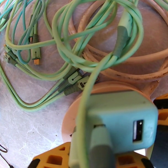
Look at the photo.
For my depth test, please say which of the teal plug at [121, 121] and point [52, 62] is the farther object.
point [52, 62]
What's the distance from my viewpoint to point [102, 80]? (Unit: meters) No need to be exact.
approx. 0.12 m
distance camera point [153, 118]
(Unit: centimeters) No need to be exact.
approx. 5 cm
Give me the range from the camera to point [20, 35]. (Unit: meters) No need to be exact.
approx. 0.13 m
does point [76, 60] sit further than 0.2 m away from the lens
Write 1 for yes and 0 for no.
0
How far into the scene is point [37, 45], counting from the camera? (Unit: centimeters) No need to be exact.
approx. 10 cm
